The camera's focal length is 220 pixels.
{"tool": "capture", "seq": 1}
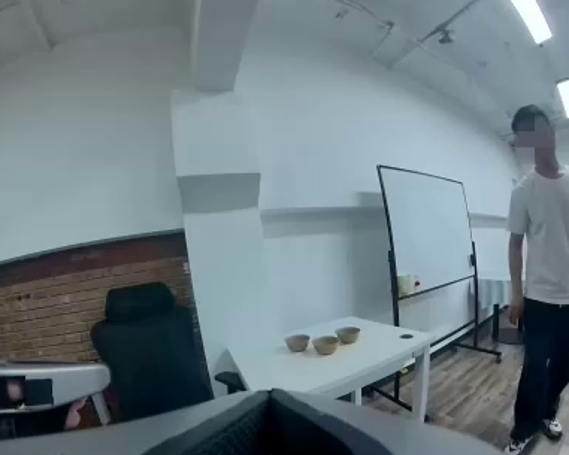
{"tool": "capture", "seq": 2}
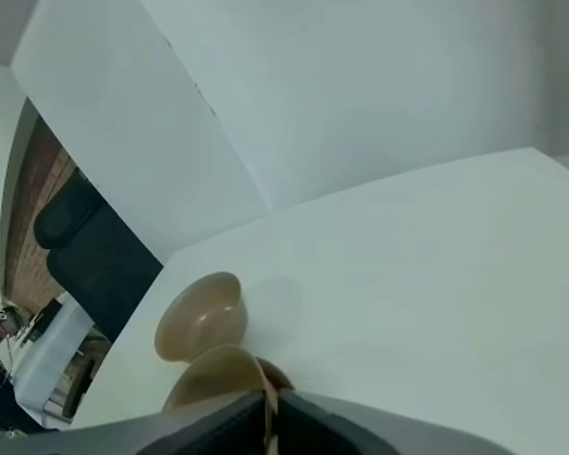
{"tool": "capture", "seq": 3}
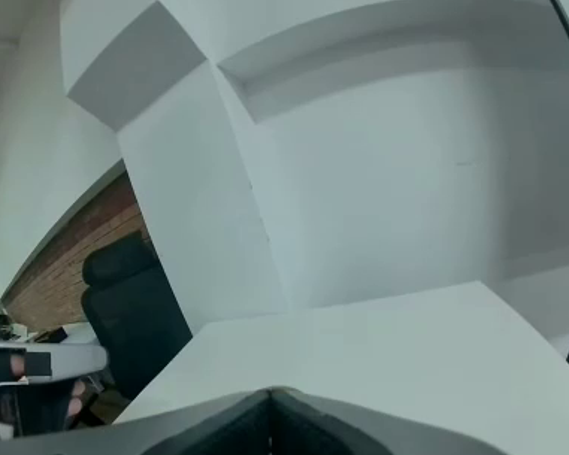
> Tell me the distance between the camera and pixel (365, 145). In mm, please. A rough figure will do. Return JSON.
{"answer_mm": 633}
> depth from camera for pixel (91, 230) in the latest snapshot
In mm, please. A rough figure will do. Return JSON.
{"answer_mm": 996}
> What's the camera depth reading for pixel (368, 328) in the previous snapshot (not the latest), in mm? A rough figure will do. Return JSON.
{"answer_mm": 172}
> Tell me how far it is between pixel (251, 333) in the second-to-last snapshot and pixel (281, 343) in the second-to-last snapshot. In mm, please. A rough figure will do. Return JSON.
{"answer_mm": 42}
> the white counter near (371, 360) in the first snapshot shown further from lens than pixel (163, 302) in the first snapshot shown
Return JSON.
{"answer": false}
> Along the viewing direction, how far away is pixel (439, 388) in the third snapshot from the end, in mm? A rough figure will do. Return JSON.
{"answer_mm": 1279}
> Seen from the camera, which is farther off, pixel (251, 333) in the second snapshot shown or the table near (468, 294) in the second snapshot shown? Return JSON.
{"answer": "pixel (251, 333) in the second snapshot shown"}
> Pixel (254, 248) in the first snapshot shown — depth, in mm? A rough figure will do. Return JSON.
{"answer_mm": 1162}
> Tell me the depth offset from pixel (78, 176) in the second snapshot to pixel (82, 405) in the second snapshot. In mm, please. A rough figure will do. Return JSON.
{"answer_mm": -368}
